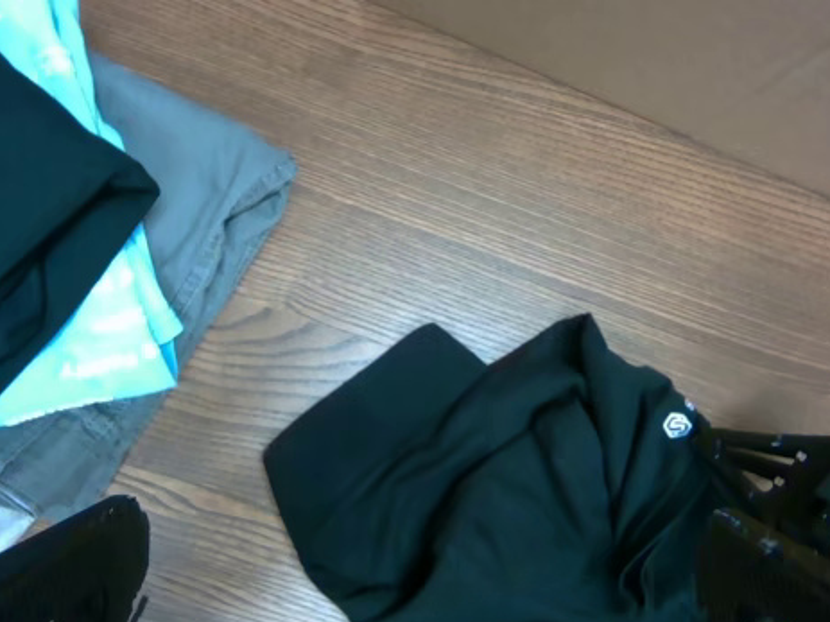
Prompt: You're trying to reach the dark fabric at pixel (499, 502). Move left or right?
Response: Right

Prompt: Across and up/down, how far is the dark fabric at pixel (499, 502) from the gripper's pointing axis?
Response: Right by 4.7 centimetres / down by 20.1 centimetres

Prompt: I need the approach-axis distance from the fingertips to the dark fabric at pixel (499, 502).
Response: About 22.1 centimetres

